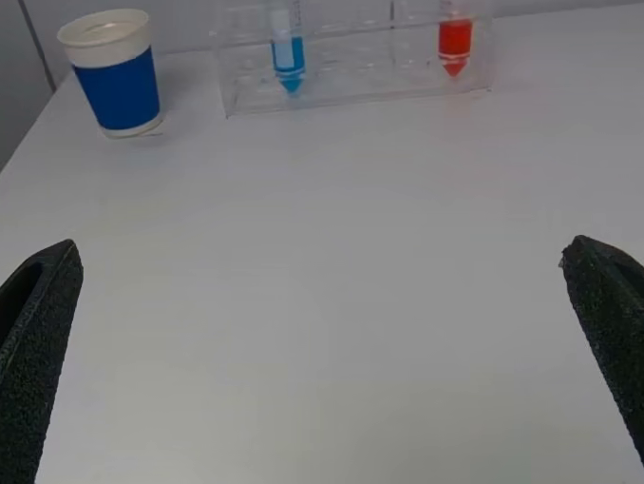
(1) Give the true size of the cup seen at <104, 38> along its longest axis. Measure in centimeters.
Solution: 11.4
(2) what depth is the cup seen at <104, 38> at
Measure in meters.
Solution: 0.547
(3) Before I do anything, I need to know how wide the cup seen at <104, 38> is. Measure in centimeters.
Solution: 6.7
